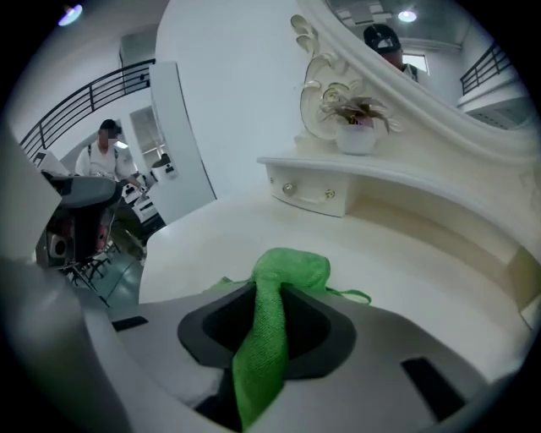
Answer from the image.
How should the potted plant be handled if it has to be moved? Hold the pot gently, keeping it upright.
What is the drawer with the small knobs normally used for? It is normally used for storing small items.
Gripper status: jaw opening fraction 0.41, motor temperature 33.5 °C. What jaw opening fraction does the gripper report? The gripper reports a jaw opening fraction of 0.41.
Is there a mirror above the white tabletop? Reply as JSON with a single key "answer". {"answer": "yes"}
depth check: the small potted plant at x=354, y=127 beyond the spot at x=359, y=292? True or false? true
